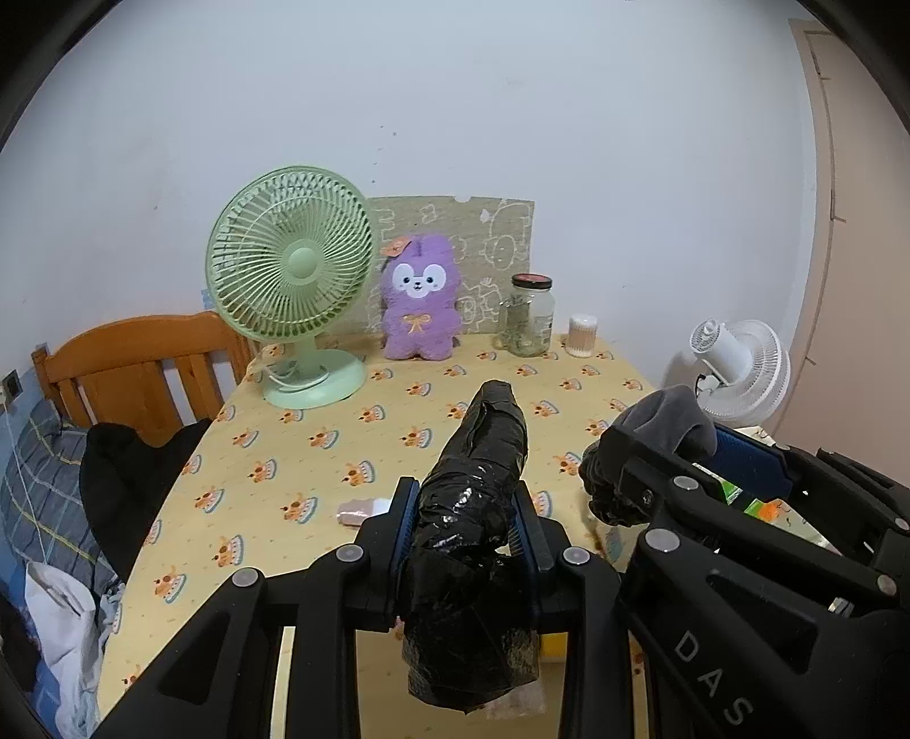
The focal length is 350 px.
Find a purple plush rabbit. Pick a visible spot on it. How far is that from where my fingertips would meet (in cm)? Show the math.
Where the fingertips would meet: at (458, 488), depth ≈ 13.1 cm
Purple plush rabbit: at (420, 308), depth ≈ 56.0 cm
Ahead = object depth - fingertip depth = 56.0 - 13.1 = 42.9 cm
Right of the fingertips ≈ -6.3 cm
Down from the fingertips ≈ -18.0 cm
Total distance = sqrt(ahead^2 + right^2 + down^2) = sqrt(42.9^2 + (-6.3)^2 + (-18.0)^2) = 46.9 cm
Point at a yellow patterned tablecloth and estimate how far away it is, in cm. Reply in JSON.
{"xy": [352, 432], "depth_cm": 42.3}
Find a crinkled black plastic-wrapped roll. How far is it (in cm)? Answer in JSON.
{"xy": [476, 482], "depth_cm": 8.6}
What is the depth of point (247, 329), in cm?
35.3
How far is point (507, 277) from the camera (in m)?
0.658
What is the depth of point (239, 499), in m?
0.309
